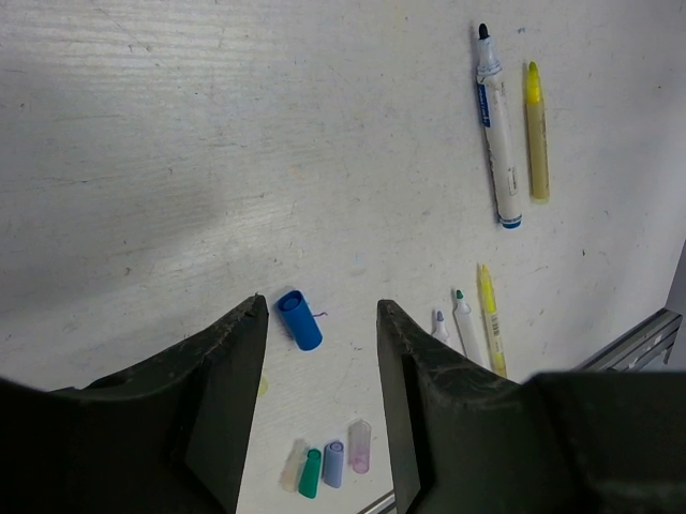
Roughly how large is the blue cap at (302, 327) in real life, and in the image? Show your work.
True size ≈ 3.4 cm
Endpoints: (286, 294), (313, 348)
Apparent size = √((313 − 286)² + (348 − 294)²) = 60 px
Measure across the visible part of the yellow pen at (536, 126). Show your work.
True size ≈ 10.3 cm
Endpoints: (532, 62), (541, 202)
Apparent size = √((541 − 532)² + (202 − 62)²) = 140 px
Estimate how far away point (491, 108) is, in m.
0.255
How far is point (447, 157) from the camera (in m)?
0.262
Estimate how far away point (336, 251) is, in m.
0.235
